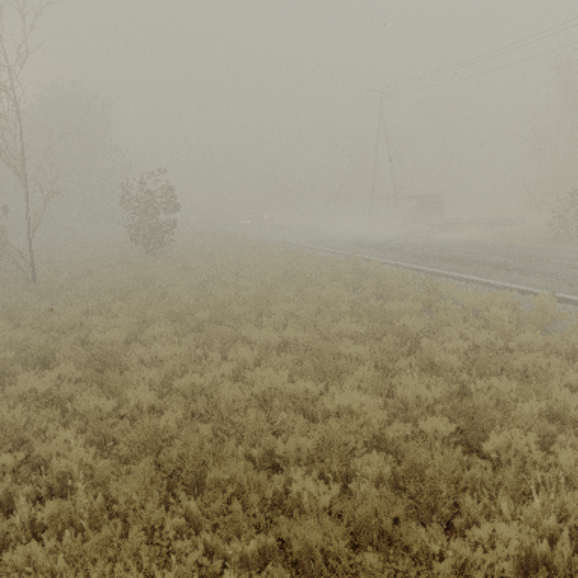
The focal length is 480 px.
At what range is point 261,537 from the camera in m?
4.57

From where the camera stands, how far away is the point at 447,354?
8576mm

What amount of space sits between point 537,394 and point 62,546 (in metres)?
5.87

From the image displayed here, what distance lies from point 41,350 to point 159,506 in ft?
18.9

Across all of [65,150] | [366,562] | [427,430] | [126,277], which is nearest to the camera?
[366,562]

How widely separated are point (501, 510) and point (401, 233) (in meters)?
27.7

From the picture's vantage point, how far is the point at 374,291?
1396cm

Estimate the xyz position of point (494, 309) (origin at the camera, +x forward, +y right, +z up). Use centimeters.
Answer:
(994, 420, -38)

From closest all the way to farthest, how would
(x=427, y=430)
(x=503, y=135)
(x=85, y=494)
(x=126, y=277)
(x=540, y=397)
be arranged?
(x=85, y=494), (x=427, y=430), (x=540, y=397), (x=126, y=277), (x=503, y=135)

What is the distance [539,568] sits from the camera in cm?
417

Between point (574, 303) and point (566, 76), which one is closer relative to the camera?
point (574, 303)

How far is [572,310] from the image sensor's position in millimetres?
11339

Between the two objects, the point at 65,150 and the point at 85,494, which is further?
the point at 65,150

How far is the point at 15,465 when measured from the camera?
19.7 ft

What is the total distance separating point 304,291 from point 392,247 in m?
10.6

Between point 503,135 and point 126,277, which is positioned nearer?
point 126,277

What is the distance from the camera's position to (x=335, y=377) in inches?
312

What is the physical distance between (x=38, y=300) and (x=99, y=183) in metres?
34.0

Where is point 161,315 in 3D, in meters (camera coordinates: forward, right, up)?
(12.81, -3.35, -0.65)

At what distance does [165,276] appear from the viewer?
1903 cm

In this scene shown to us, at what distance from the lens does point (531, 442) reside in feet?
17.0
